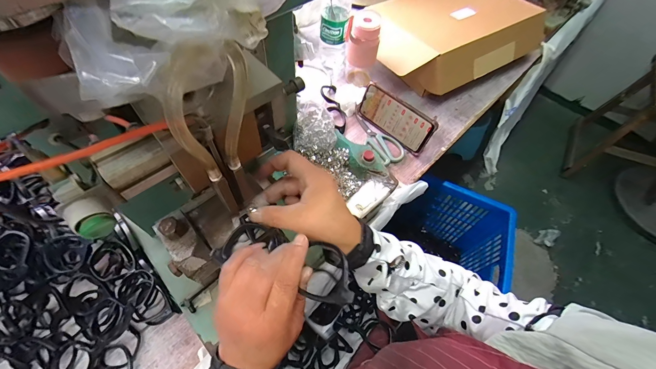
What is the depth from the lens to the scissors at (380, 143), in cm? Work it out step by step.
Edge pixels: (357, 114), (396, 163)
Actual size across the view ≈ 13.2 cm
Size in pixels = sqrt((396 - 357)^2 + (163 - 114)^2) = 63 px
Focal length ≈ 290 px
Depth = focal length * actual size / size in pixels = 290 * 13.2 / 63 = 60.8 cm
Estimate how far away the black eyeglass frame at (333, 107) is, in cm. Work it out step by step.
Edge pixels: (326, 85), (344, 133)
Actual size across the view ≈ 11.3 cm
Size in pixels = sqrt((344 - 326)^2 + (133 - 85)^2) = 51 px
Depth = focal length * actual size / size in pixels = 290 * 11.3 / 51 = 64.3 cm
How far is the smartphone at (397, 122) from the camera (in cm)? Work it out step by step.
Edge pixels: (362, 98), (428, 140)
Actual size across the view ≈ 16.0 cm
Size in pixels = sqrt((428 - 362)^2 + (140 - 98)^2) = 78 px
Depth = focal length * actual size / size in pixels = 290 * 16.0 / 78 = 59.5 cm
